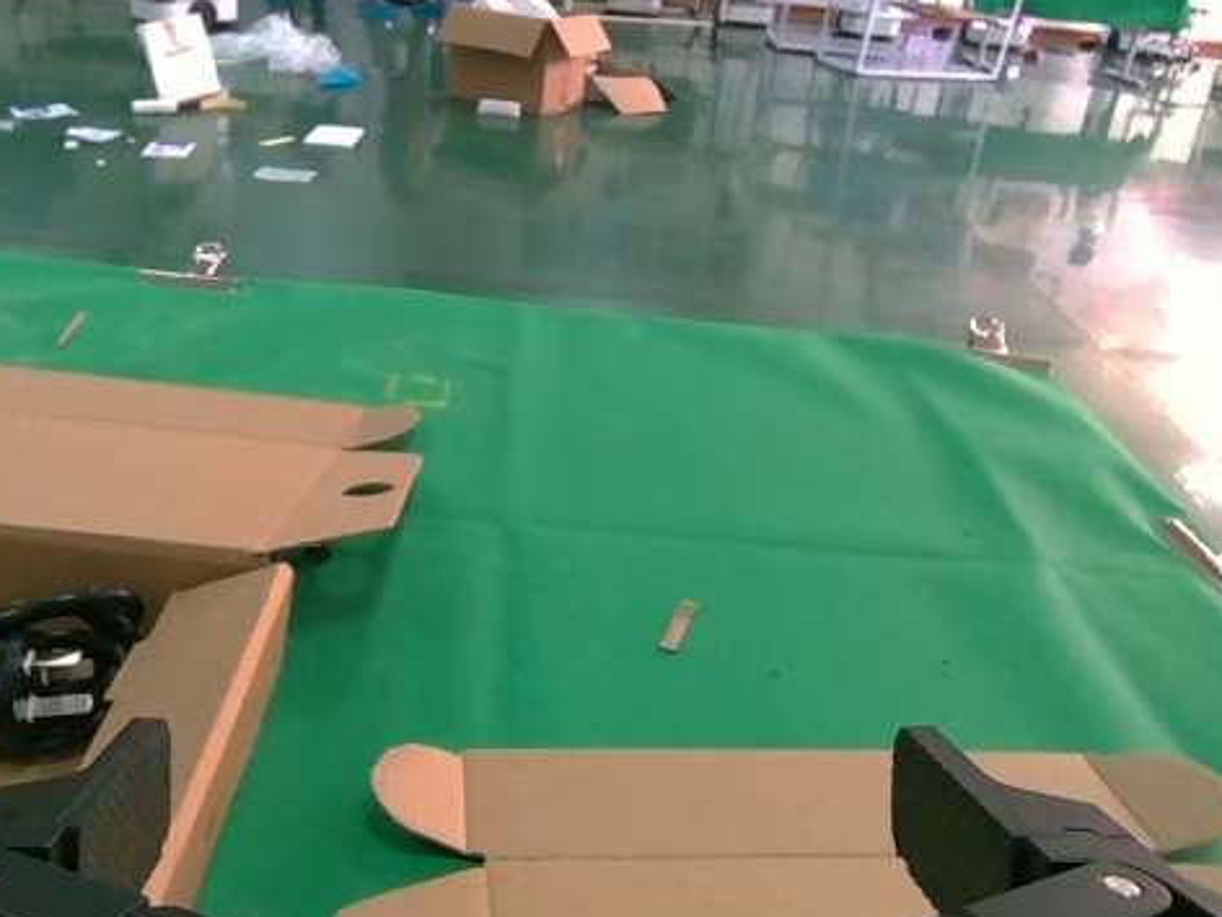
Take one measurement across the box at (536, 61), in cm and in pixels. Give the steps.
Real span ≈ 56.1 cm
Endpoints: (450, 53), (586, 67)
Apparent span = sqrt((586 - 450)^2 + (67 - 53)^2) = 137 px
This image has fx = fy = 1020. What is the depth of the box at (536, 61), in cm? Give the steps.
Depth = focal length * real span / apparent span = 1020 * 56.1 / 137 = 417.7 cm
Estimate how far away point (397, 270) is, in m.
2.717
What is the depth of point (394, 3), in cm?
563.3
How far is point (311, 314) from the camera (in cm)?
72.3
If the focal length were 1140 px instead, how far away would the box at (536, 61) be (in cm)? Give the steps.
Depth = focal length * real span / apparent span = 1140 * 56.1 / 137 = 466.8 cm
